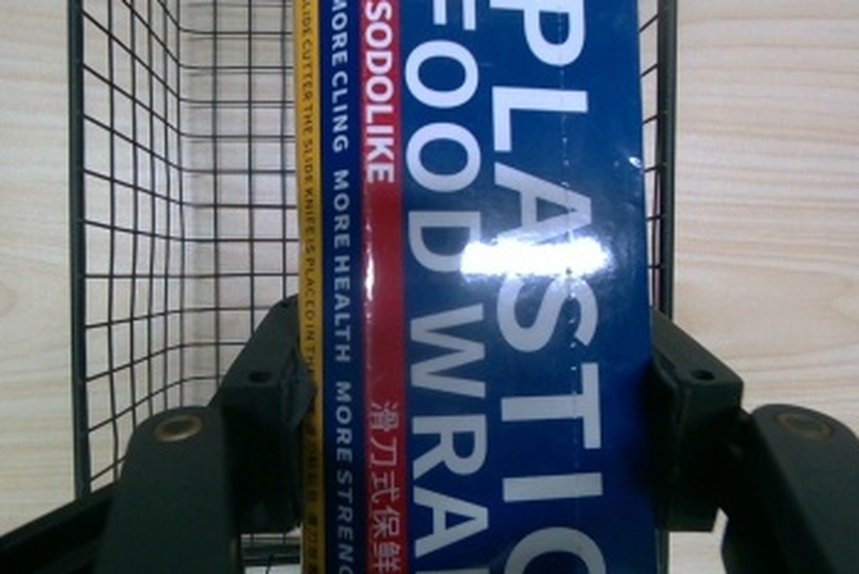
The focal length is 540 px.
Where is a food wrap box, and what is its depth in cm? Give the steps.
Position in the image: (473, 289)
Endpoints: (301, 297), (646, 291)
Size in pixels = √((646 - 301)² + (297 - 291)²) = 345 px
Real size ≈ 4.4 cm
Distance = focal length × real size / size in pixels = 540 × 4.4 / 345 = 6.9 cm
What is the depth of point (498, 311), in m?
0.066
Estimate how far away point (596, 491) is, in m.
0.068
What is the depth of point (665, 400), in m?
0.066
